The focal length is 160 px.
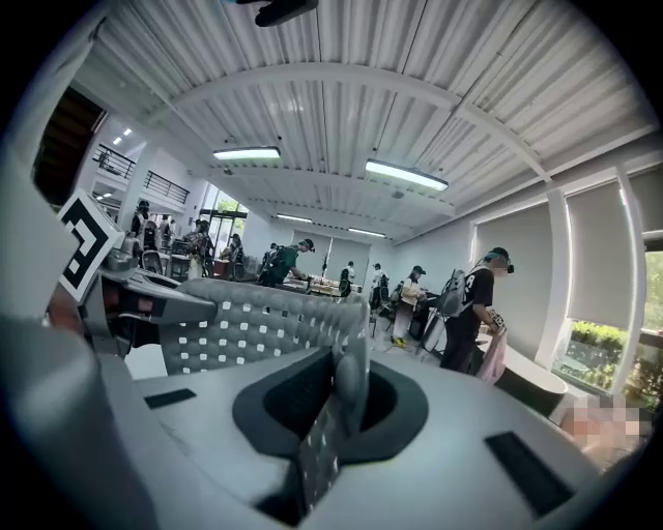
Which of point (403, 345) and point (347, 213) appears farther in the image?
point (347, 213)

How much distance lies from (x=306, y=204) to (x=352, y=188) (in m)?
2.144

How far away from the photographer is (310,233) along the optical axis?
5.121m

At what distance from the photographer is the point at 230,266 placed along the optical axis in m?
3.811

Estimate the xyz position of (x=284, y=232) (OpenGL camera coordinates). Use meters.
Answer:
(-1.691, 1.264, -5.143)

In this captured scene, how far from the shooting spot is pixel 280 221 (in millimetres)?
5096

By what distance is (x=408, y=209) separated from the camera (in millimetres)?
3486

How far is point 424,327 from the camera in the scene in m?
2.991

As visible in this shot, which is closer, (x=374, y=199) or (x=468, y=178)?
(x=468, y=178)

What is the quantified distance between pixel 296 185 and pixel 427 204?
291.0 cm

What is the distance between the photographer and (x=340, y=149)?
6.722ft

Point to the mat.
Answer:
[259, 325]

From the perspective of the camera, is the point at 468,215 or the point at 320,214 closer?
the point at 468,215

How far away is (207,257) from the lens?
274.2cm

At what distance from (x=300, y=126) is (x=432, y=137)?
170.1cm

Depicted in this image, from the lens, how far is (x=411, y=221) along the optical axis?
4051 mm

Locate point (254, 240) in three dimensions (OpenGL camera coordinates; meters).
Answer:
(-2.841, 1.029, -5.210)

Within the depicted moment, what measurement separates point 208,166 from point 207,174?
21.5cm
